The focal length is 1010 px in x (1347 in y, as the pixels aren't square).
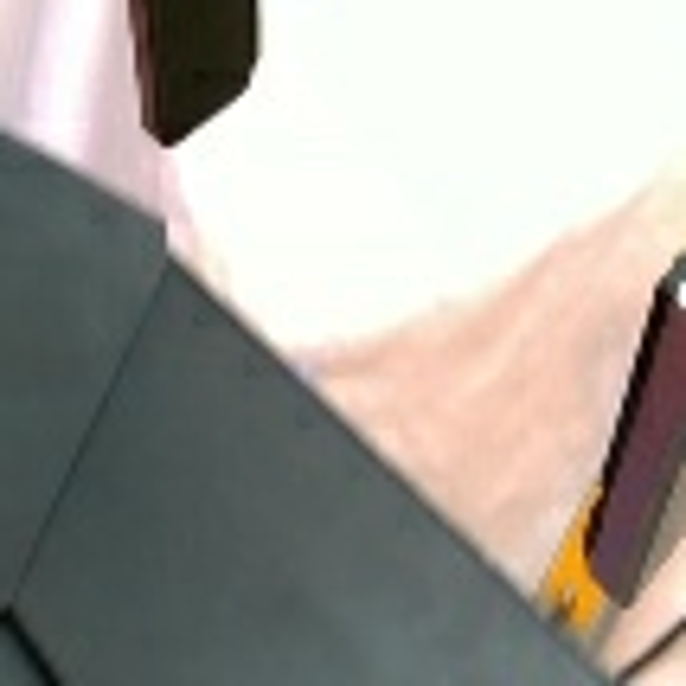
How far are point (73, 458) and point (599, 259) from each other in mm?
325

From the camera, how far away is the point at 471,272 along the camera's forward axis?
0.65 metres

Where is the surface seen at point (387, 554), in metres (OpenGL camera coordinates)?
(0.024, -0.087, -0.539)

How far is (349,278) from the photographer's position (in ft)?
2.27

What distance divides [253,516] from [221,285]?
0.21m

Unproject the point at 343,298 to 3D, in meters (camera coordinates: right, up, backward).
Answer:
(0.000, 0.021, -0.690)

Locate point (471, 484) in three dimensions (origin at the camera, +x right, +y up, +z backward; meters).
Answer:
(0.082, -0.069, -0.646)

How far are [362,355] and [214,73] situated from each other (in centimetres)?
52.7

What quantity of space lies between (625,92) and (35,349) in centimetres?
36.9

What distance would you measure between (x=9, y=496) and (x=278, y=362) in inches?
6.84

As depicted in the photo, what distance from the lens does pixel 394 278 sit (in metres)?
0.68

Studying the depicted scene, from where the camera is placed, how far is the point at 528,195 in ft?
2.11

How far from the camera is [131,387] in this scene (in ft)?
1.98

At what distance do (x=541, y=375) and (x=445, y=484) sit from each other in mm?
81

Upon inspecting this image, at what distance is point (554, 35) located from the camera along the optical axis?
0.67m

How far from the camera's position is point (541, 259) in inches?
24.94

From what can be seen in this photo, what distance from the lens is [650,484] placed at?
0.12 m

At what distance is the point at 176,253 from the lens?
2.453 ft
